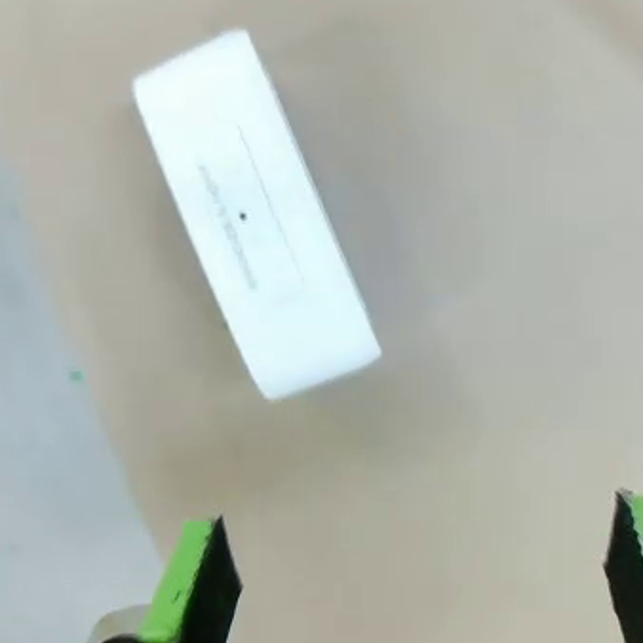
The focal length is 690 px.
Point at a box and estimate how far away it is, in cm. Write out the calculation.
Location: (255, 215)
Edges: (184, 51), (323, 381)
Span in pixels = sqrt((323 - 184)^2 + (381 - 51)^2) = 358 px
Actual span: about 13.4 cm
Distance from the camera = focal length * actual span / span in pixels = 690 * 13.4 / 358 = 25.8 cm
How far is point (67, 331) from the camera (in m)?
0.312
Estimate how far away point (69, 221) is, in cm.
30.7
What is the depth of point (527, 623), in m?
0.348
